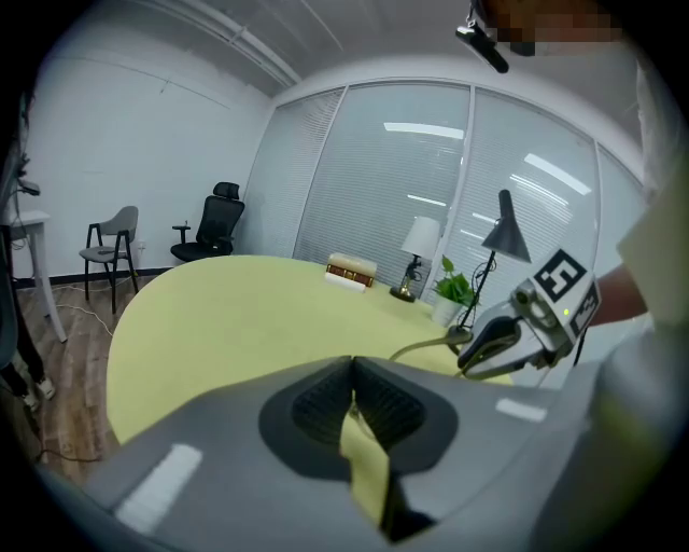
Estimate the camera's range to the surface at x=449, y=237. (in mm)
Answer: 852 millimeters.
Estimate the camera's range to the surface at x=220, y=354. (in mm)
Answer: 169 millimeters.
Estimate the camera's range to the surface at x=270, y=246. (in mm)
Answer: 1510 millimeters.
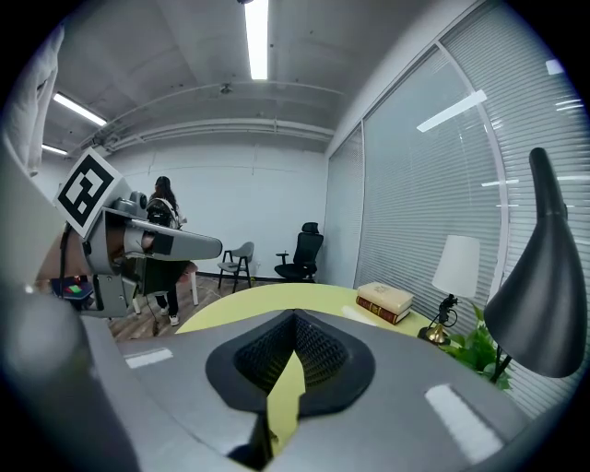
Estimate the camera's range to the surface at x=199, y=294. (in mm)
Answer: 1715 millimeters.
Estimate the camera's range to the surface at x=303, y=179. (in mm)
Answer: 2421 millimeters.
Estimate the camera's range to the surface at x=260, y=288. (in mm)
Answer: 742 millimeters.
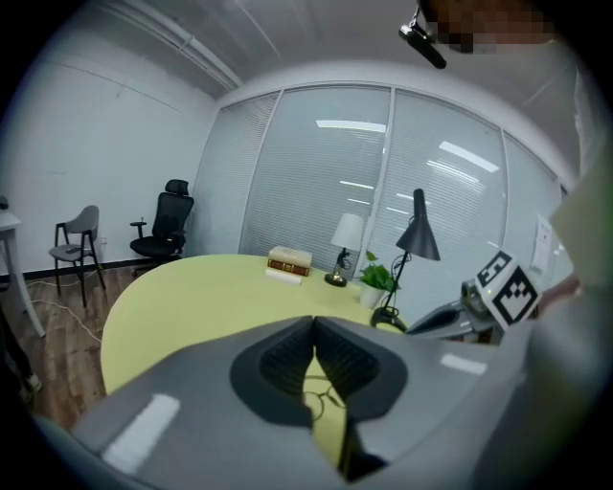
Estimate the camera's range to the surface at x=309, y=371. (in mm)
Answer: 226 millimeters.
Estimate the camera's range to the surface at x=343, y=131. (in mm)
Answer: 956 millimeters.
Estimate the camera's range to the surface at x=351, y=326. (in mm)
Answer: 80 millimeters.
